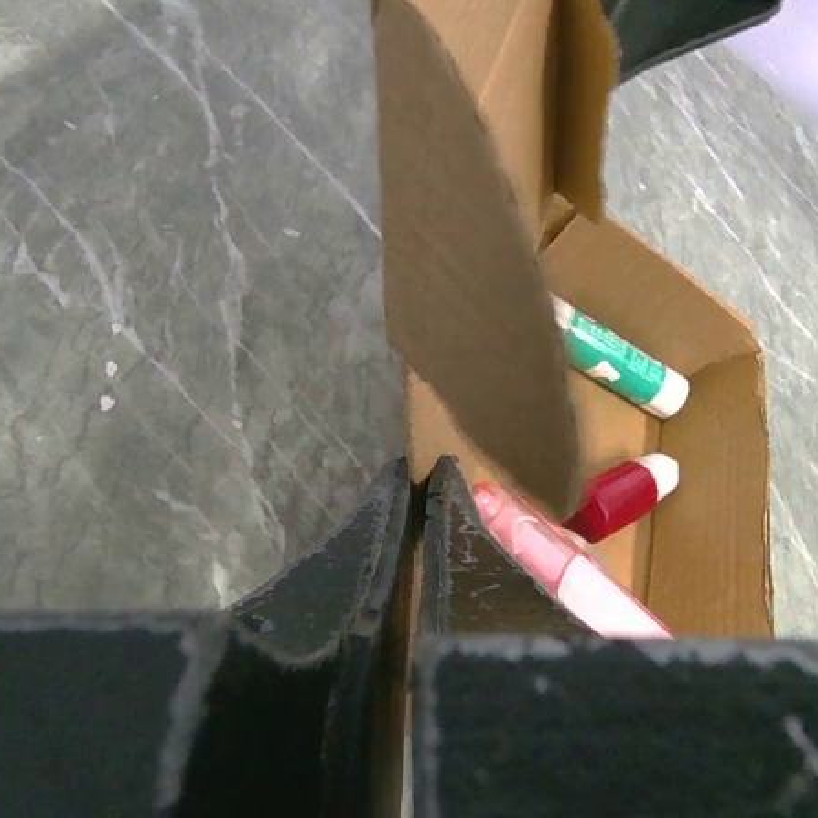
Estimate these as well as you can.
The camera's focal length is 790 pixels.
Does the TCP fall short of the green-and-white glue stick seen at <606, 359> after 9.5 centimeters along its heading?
Yes

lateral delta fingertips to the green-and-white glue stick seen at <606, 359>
Right by 0.063 meters

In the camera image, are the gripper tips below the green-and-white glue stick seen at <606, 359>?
Yes

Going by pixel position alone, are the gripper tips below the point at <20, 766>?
No

